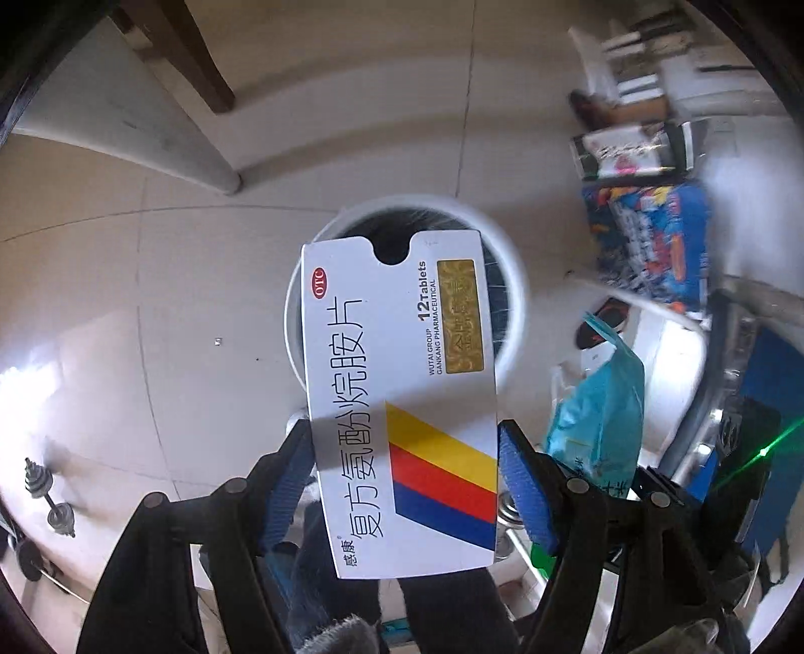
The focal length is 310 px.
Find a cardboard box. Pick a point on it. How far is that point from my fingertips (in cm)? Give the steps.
Where the fingertips would meet: pixel (402, 424), depth ≈ 13.1 cm
Cardboard box: pixel (397, 341), depth ≈ 11.3 cm
Forward = object depth - fingertip depth = 11.3 - 13.1 = -1.8 cm
Right of the fingertips ≈ -0.2 cm
Down from the fingertips ≈ -3.5 cm
Distance = √(forward² + right² + down²) = √((-1.8)² + (-0.2)² + (-3.5)²) = 3.9 cm
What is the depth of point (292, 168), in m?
0.449
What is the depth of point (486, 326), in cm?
11.5
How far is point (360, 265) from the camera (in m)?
0.114
